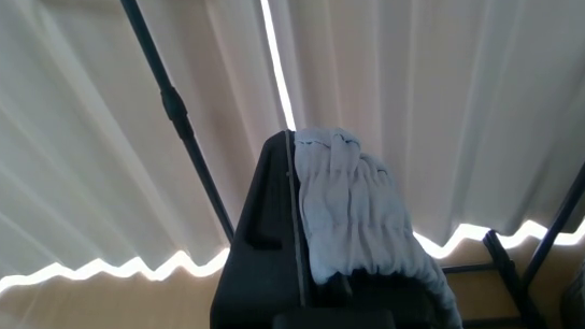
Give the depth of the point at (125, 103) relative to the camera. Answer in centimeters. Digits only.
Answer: 78.0
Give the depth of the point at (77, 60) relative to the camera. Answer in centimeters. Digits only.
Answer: 67.9
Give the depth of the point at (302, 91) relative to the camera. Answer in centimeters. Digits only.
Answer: 76.6
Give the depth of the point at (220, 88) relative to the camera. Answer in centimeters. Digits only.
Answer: 79.9
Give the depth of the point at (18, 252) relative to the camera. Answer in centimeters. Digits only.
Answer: 127.3
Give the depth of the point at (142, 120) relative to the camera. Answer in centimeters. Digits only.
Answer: 82.4
